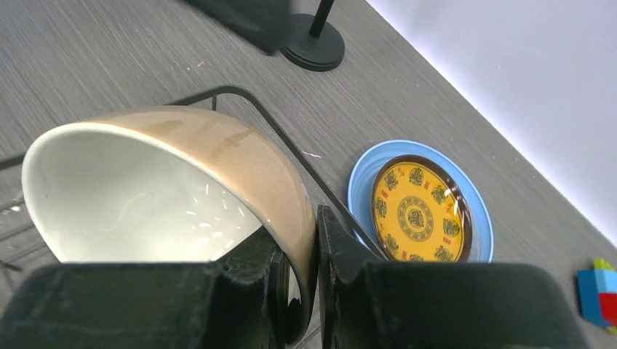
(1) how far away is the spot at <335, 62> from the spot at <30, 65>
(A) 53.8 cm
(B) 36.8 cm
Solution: B
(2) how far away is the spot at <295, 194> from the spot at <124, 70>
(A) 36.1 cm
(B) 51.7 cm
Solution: A
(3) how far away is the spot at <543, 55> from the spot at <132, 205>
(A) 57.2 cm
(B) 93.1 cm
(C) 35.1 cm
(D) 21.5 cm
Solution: A
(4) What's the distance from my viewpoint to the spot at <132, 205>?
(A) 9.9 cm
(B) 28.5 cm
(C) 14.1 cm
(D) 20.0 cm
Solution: C
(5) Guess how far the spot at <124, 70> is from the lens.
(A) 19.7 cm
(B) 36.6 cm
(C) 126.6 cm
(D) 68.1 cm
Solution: B
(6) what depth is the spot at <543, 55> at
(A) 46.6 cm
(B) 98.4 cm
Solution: A
